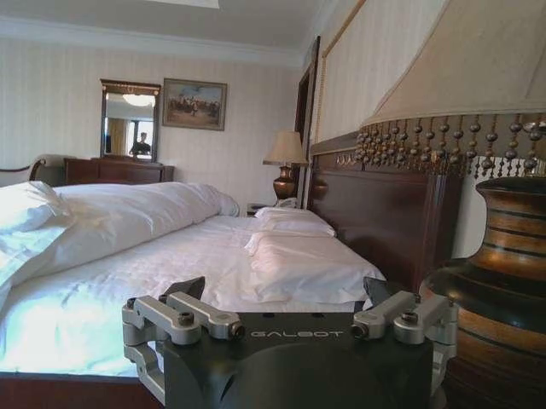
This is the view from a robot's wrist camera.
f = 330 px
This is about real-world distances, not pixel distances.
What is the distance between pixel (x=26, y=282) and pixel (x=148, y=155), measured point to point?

About 3.556 m, straight-line.

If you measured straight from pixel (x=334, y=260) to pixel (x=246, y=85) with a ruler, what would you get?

Around 3.670 m, point to point.

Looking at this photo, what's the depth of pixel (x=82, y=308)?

Approximately 0.903 m.

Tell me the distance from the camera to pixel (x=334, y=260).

Pixel (x=334, y=260) sits about 1.122 m away.

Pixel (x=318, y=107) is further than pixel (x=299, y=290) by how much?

Pixel (x=318, y=107) is farther by 1.901 m.

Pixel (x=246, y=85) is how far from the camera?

Its depth is about 4.308 m.

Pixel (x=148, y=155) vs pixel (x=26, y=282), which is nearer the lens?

Closer: pixel (x=26, y=282)

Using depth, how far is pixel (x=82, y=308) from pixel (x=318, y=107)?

Best guess: 2.504 m.

